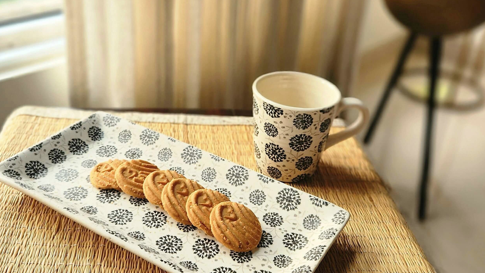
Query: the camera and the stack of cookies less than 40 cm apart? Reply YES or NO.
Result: NO
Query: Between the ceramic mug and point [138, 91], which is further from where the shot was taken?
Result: I'd go with point [138, 91].
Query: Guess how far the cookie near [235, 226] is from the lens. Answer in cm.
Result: Roughly 67.5 cm from the viewpoint.
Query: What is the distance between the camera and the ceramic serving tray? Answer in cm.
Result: 68.6 cm from the camera.
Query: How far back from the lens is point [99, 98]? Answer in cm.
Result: Estimated at 102.2 cm.
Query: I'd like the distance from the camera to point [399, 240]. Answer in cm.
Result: It's about 71.9 cm away.
